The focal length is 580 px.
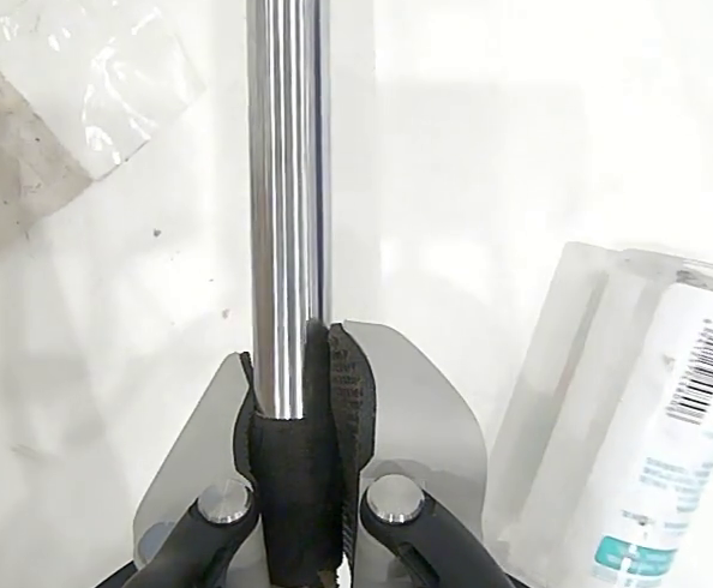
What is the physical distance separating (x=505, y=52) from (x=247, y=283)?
0.310ft

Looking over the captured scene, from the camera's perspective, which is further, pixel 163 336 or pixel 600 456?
pixel 163 336

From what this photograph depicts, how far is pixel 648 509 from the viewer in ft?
0.434

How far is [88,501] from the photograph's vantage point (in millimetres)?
175

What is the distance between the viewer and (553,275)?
0.541ft

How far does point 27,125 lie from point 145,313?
59 millimetres

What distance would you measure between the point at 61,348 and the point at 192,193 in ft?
0.197

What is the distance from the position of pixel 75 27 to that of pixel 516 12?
11.6 cm

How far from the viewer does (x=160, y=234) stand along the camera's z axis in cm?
16.5

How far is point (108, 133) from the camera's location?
0.161 meters

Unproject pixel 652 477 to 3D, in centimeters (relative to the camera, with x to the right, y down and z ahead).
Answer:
(6.9, 4.3, 13.1)

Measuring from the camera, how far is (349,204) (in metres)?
0.163

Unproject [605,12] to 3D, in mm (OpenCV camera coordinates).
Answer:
(64, -74, 156)

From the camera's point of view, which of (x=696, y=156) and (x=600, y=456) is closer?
(x=600, y=456)

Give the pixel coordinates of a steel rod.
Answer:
[285,93]

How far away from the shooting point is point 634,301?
14.0 cm

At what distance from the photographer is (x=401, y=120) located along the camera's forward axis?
0.160 m

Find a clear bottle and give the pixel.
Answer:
[643,427]
